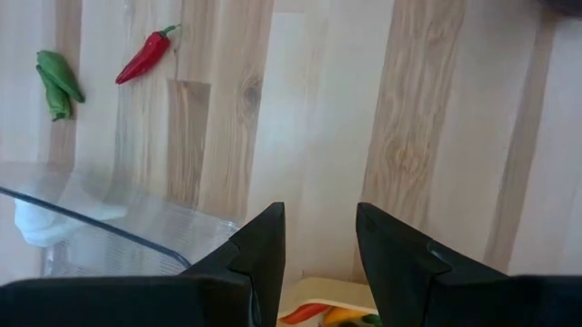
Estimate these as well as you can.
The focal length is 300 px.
Q1. Taking horizontal pixel position as a number rising toward the right, does the red chilli score lower than the green pepper near (51, 62)?
A. no
B. yes
A1. A

Q2. Suppose you stand behind the camera facing the same way. Which shoulder, left or right, is the red chilli farther from?
A. right
B. left
A2. A

Q3. Seen through the front of a slide of this image, which side holds the green pepper near (51, 62), left or right?
A. right
B. left
A3. B

